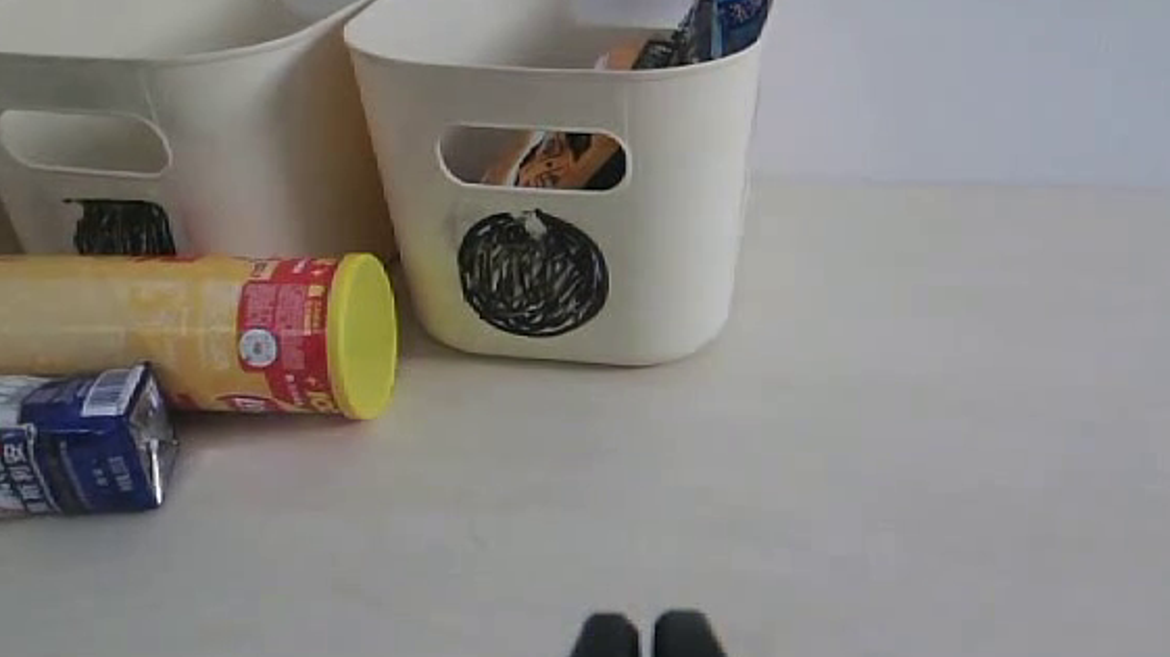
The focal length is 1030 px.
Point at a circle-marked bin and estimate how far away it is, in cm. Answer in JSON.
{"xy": [474, 46], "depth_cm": 58.4}
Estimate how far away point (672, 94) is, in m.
0.398
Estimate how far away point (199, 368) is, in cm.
42.1
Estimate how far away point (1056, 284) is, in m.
0.548
